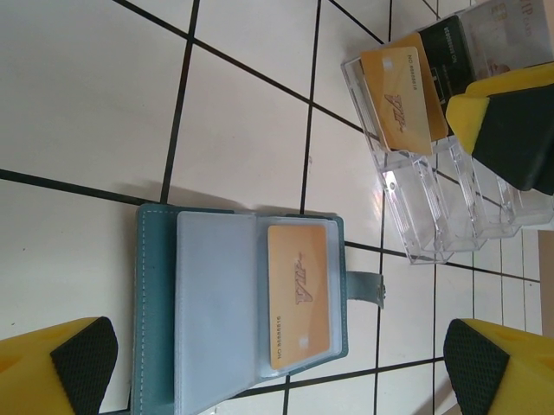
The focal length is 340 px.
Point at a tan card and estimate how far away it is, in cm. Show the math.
Position in the image: (299, 290)
Edge pixels: (297, 226), (300, 361)
Size in pixels = √((300 − 297)² + (361 − 226)²) = 135 px
Actual size ≈ 8.6 cm
Distance from the camera = focal length × actual size ÷ size in pixels = 340 × 8.6 ÷ 135 = 21.7 cm
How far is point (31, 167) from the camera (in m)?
0.144
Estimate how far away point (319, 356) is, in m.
0.229
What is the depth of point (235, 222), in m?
0.188
